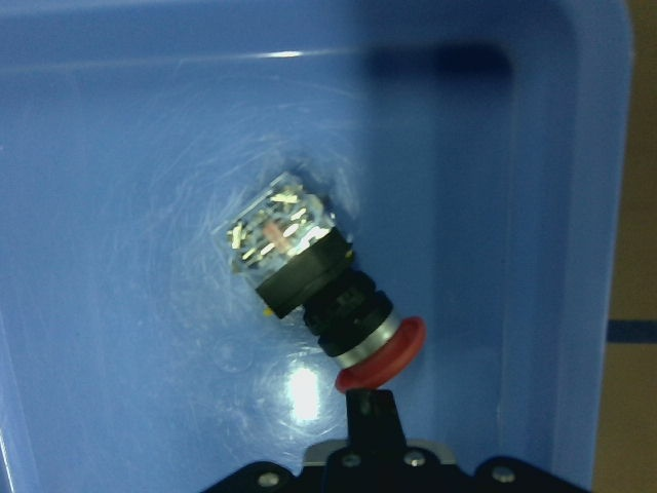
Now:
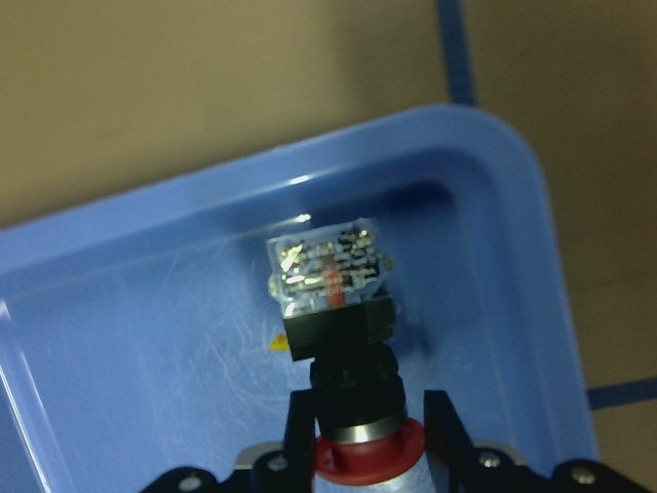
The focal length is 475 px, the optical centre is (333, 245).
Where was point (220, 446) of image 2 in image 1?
[175, 309]
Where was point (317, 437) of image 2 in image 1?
moved
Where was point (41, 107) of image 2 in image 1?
out of view
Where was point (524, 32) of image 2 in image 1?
out of view
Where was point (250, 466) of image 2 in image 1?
on the gripper
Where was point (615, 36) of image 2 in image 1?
out of view
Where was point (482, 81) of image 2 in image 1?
out of view
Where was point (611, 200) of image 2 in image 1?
out of view
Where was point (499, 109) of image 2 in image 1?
out of view
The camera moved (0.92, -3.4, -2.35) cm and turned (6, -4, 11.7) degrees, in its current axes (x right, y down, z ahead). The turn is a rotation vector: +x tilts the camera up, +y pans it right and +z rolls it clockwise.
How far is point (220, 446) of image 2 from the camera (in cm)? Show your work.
Match in image 1: (175, 309)
Lens distortion: small
Without the rotation = (175, 309) rotated by (-6, 4, -11.7) degrees = (229, 386)
Parallax in y = 386 - 446 = -60 px
Pixels from centre = 386 - 245 = 141 px
Depth = (focal length * move down - pixels from centre * move ahead) / parallax = (475 * (-3.4) - 141 * (-2.35)) / (-60) = (-1615 - (-331.35)) / (-60) = -1283.65 / (-60) = 21.4 cm
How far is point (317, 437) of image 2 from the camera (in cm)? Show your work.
Match in image 1: it moved, so can't triangulate
Depth ≈ 14.8 cm
